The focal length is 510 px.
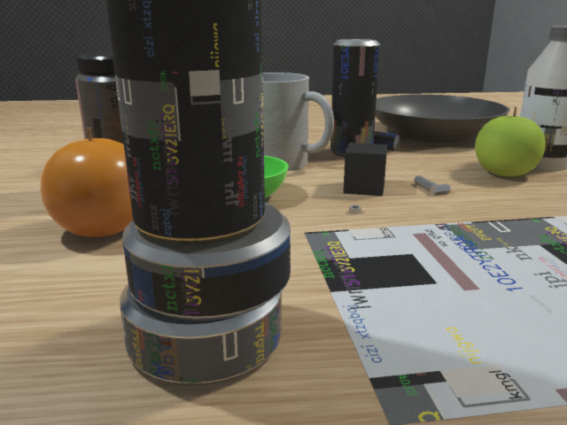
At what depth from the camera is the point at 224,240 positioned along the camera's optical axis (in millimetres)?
240

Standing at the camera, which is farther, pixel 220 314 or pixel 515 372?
pixel 515 372

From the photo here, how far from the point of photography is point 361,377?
0.842 ft

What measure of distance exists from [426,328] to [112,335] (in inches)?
7.03

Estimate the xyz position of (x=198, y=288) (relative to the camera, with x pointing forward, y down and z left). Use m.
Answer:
(0.230, 0.034, 0.038)

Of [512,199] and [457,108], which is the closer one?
[512,199]

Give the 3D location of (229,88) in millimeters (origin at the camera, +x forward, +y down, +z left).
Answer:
(213, -52, 23)

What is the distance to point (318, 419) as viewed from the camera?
23.1cm

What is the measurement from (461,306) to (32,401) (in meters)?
0.24

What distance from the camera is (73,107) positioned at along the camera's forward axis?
93.7 centimetres

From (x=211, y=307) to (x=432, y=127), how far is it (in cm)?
49.0

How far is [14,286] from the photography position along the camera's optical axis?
0.34 metres

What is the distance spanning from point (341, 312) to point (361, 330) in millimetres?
20

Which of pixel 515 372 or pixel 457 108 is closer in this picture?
pixel 515 372

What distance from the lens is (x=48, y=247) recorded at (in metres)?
0.40

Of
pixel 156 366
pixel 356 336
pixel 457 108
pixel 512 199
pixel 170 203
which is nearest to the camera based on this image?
pixel 170 203

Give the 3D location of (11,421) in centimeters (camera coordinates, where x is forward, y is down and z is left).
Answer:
(23.1, 9.3, 12.2)

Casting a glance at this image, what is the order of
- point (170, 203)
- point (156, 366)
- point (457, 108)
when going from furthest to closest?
point (457, 108)
point (156, 366)
point (170, 203)

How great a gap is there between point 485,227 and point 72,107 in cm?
77.8

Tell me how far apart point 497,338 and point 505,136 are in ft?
0.97

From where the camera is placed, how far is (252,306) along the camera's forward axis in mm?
243

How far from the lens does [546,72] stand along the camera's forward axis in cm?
54.3

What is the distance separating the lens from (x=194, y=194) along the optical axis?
0.734 ft
